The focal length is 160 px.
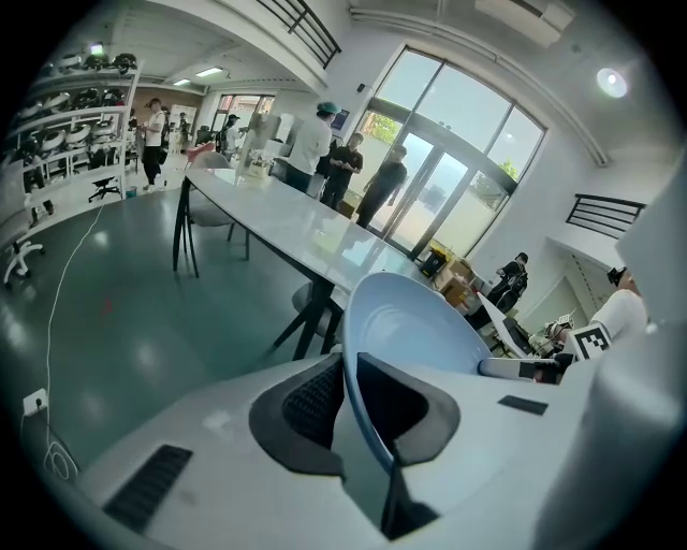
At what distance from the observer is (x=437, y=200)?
2.949 m

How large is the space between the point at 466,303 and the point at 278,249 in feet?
10.476

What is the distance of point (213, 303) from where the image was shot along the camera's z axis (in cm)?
88.3

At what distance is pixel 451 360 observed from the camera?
150mm

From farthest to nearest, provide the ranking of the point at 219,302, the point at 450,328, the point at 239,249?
the point at 239,249, the point at 219,302, the point at 450,328

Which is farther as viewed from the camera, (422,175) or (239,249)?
(422,175)

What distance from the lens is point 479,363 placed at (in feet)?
0.477

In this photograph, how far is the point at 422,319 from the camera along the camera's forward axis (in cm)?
16.6

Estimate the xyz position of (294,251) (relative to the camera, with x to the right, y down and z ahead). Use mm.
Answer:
(-152, -68, 467)

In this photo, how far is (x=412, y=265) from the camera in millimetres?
3345

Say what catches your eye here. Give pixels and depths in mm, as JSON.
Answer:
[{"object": "plate", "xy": [414, 329], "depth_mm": 158}]

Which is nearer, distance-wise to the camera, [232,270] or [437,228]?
[232,270]

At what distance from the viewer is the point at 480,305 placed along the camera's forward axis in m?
2.439

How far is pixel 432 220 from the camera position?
10.333 feet

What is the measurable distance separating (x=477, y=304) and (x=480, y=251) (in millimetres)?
1098

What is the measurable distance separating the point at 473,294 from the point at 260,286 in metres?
3.202

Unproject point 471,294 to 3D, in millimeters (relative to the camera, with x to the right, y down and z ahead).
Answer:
(2226, 355, 2447)

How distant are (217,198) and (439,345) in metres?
0.786
